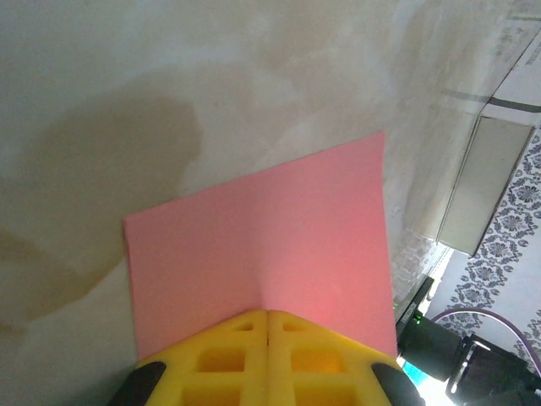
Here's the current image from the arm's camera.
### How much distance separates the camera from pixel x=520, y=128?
258 mm or so.

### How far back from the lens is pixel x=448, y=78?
That's 158 mm.

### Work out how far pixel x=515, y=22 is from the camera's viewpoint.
Pixel x=515, y=22 sits about 236 mm away.

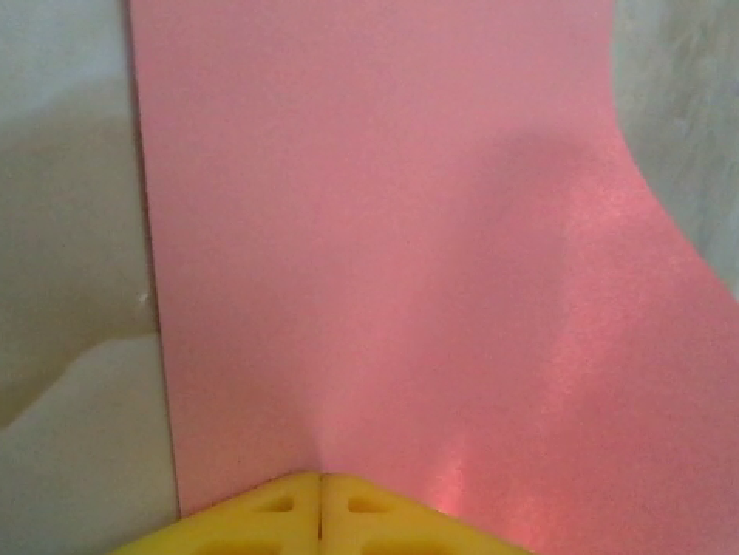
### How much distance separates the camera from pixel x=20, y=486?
59 mm or so.

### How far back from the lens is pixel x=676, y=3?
That's 141 mm.

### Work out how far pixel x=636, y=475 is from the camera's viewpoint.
Pixel x=636, y=475 sits about 142 mm away.

